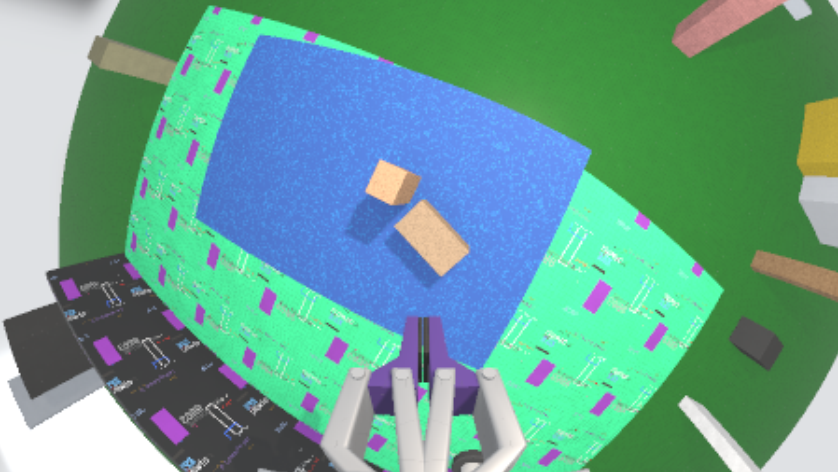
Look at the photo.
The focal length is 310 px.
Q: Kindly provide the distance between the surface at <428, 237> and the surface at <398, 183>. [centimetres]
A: 10.1 cm
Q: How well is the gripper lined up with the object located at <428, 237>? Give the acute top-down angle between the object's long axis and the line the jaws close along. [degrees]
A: 46°
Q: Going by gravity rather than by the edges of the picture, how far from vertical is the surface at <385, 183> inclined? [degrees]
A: 90°
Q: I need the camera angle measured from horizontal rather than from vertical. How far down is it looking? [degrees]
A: 78°
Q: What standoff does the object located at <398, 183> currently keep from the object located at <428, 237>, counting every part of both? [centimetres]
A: 1.5 cm
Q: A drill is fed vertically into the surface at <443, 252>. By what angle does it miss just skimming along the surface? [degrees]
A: 90°
